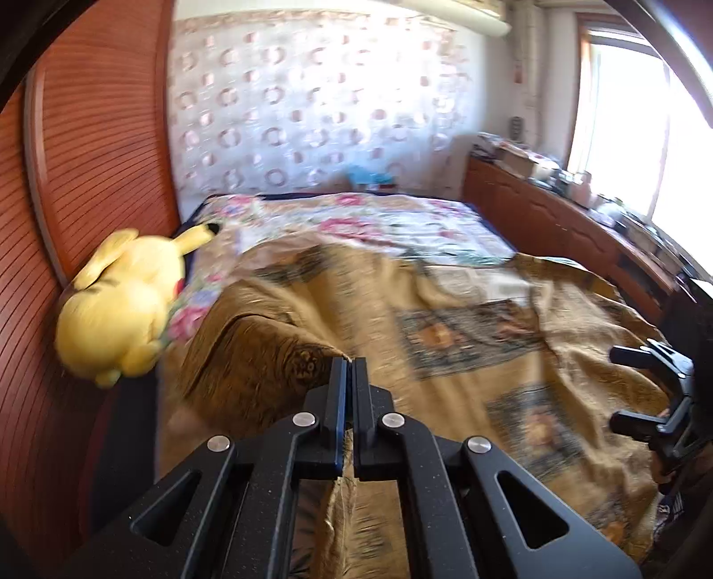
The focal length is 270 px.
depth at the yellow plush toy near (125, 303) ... 0.37 m
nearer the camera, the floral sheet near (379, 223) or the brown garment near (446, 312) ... the brown garment
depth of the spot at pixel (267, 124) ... 1.56 m
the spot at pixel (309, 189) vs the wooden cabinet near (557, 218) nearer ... the wooden cabinet near (557, 218)
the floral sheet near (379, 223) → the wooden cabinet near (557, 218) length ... 1.11 m
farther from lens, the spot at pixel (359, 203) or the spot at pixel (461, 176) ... the spot at pixel (461, 176)
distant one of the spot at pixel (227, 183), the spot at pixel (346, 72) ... the spot at pixel (227, 183)
